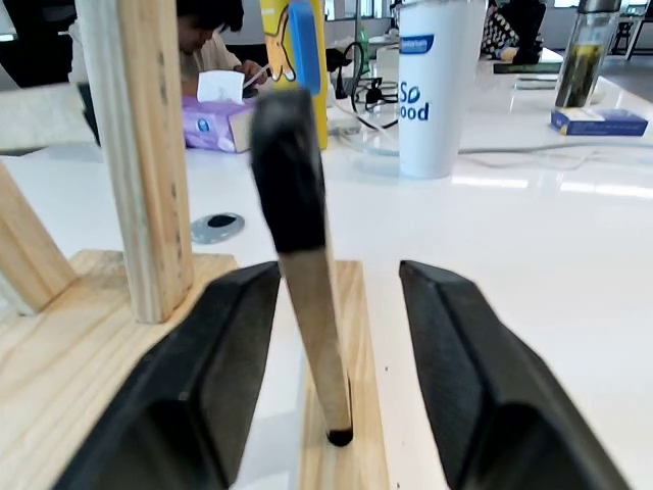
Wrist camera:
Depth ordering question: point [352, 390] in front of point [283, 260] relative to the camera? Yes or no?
No
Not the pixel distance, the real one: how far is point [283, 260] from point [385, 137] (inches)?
20.4 inches
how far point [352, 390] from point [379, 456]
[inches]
1.1 inches
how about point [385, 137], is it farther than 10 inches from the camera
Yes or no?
Yes
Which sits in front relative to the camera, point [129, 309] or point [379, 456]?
Point [379, 456]
